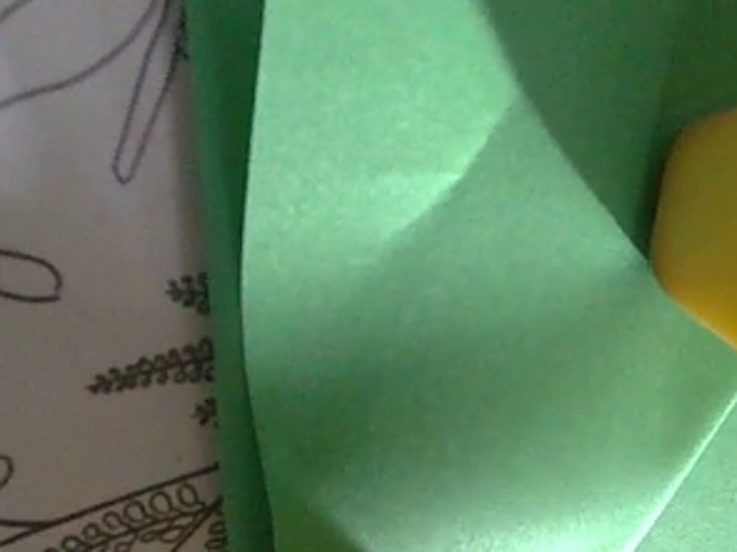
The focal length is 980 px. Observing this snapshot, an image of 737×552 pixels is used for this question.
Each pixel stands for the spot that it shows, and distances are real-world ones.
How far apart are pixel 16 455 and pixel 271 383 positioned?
1.8cm

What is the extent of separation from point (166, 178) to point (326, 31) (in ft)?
0.049

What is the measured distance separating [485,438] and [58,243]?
39mm

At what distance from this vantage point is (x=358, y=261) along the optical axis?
73 millimetres

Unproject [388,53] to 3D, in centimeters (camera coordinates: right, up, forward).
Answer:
(0.2, 1.6, 7.1)

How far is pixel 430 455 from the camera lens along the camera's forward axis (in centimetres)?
8.1

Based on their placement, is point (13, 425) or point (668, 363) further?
point (668, 363)

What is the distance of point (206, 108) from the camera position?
66mm

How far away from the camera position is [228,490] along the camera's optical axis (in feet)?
0.237

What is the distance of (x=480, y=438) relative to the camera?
0.272 ft

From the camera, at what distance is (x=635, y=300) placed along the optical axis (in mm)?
88

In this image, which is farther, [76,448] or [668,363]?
[668,363]

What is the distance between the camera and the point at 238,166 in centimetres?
6.7

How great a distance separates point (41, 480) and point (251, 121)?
2.8cm

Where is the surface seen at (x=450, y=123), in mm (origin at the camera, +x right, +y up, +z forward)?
(6, 11, 75)

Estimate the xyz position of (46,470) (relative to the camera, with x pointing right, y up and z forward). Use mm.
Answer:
(-21, -13, 66)

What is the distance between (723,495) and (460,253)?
48mm

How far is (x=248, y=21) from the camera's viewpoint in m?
0.066

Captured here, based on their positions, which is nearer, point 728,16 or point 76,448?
point 76,448

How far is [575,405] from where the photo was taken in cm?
8.7
